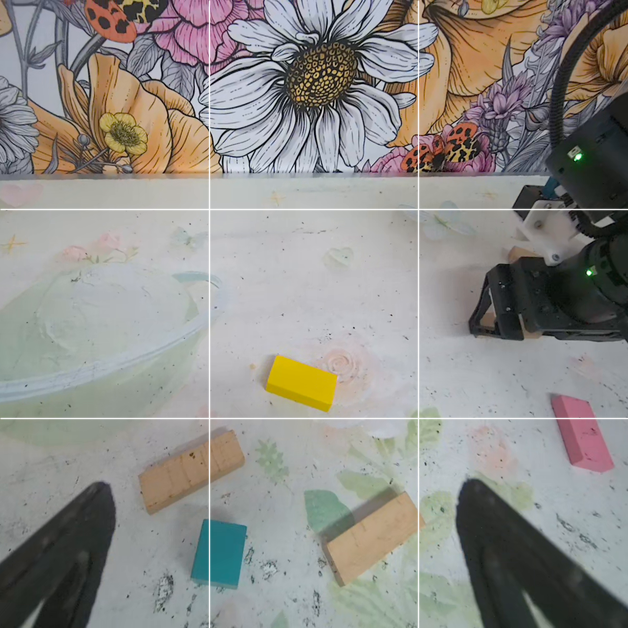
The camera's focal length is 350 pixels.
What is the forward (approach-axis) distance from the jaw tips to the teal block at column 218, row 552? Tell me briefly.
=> 2.9 inches ahead.
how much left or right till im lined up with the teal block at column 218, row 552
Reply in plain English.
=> 1.7 inches to the left to line up with the teal block at column 218, row 552.
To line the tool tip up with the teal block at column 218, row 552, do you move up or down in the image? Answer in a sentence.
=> The answer is down.
